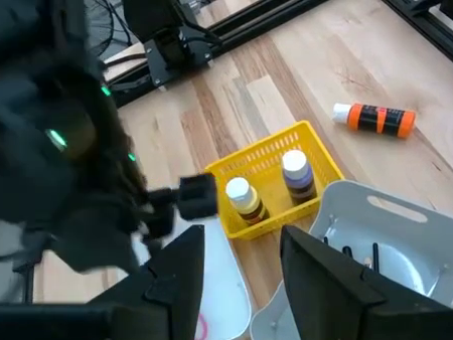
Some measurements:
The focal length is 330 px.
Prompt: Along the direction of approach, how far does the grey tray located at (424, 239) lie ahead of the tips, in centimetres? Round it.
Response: 21 centimetres

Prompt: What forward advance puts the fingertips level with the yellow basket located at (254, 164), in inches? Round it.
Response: 14 inches

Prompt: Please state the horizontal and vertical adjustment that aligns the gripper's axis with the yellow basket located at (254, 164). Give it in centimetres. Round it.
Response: right: 5 centimetres, then down: 8 centimetres

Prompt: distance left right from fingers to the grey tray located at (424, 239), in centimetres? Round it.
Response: right: 21 centimetres

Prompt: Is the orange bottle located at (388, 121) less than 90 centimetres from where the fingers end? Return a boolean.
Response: true

